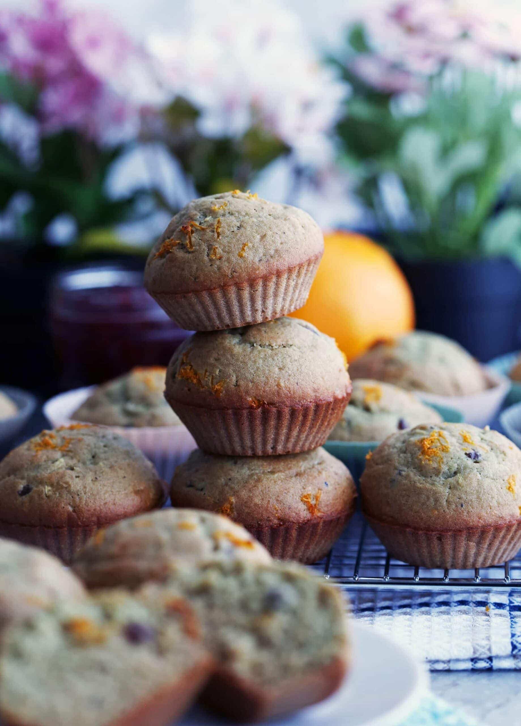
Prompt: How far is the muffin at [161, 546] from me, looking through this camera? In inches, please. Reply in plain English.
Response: Close to 16.8 in.

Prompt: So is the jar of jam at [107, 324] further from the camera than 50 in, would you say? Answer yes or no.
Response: No

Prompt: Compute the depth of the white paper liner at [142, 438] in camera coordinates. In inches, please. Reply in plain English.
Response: About 24.1 in.

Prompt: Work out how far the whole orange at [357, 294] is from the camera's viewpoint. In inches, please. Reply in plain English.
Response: Around 30.0 in.

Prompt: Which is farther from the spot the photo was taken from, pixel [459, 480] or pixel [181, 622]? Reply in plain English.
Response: That would be pixel [459, 480].

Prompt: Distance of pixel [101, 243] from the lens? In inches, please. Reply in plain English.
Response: It's roughly 32.9 in from the lens.

